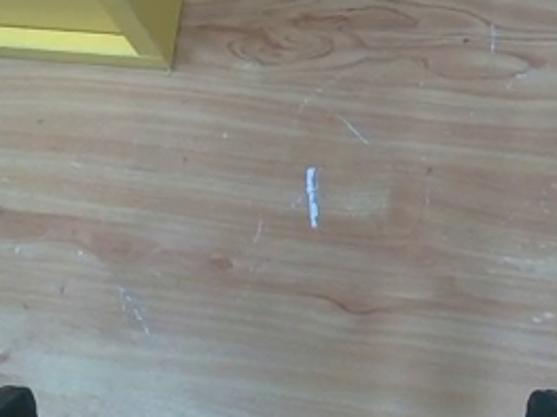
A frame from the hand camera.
Query: What's the z-distance of the point at x=37, y=26 from the camera? (in cm)
Result: 38
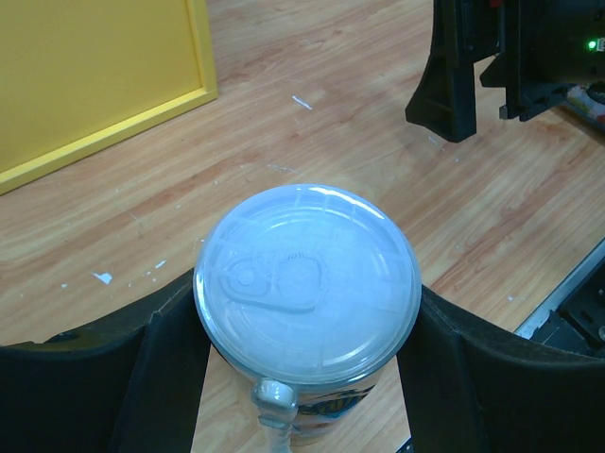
Query: What's the z-distance of the point at x=28, y=20 from the camera? (in cm)
Result: 24
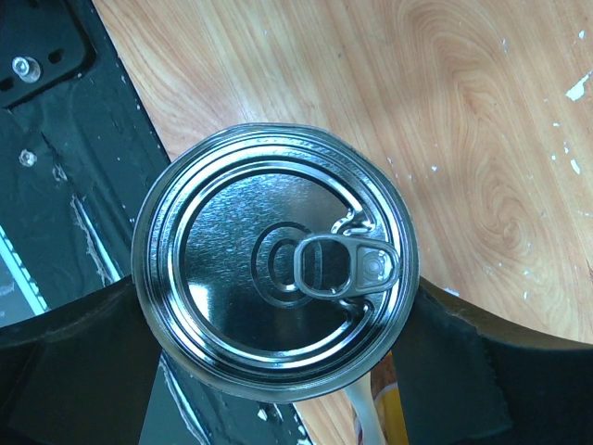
Query: What's the z-distance of the point at x=560, y=105 from the camera? (in cm)
Result: 20
